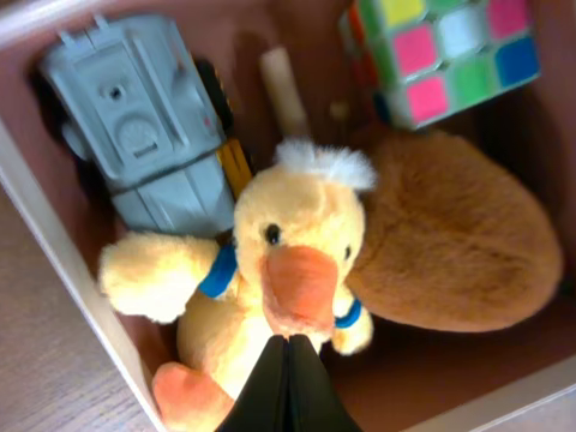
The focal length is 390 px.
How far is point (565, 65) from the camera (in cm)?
14.2
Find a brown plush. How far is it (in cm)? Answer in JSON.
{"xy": [455, 271], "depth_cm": 14.0}
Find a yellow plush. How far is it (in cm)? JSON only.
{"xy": [298, 232], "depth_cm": 13.4}
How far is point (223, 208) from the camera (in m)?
0.145
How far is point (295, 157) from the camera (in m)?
0.141
